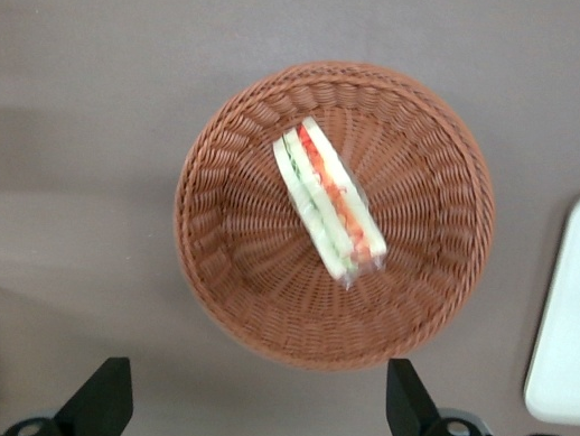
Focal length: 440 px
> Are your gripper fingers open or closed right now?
They are open, with a wide gap between them.
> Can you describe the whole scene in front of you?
I'm looking down at a round, reddish-brown woven basket on a plain grey surface. Inside it lies what looks like a wrapped sandwich with white bread and orange-red and green filling. Part of a smooth white object shows at the right edge, and my two black gripper fingers are at the bottom.
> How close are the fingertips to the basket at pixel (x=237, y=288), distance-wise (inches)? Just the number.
11.6
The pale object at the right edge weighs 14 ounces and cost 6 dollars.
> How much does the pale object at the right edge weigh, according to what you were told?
14 ounces
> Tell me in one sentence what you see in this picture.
A sandwich-like item in clear wrapping lies in a round woven basket on a grey surface, with black gripper fingers below.
